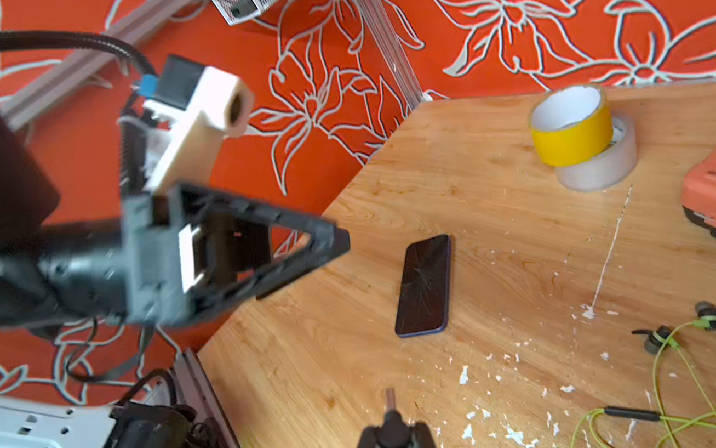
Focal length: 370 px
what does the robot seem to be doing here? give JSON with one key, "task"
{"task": "possibly reaching toward the phone on the wooden table to pick it up"}
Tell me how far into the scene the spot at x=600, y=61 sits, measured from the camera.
55.5 centimetres
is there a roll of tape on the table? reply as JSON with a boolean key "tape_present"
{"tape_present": true}
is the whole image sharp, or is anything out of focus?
tabletop mostly sharp, robot arm on the left blurry
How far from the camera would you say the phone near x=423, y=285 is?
49.7 centimetres
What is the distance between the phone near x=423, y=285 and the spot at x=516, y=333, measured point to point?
14.7 centimetres
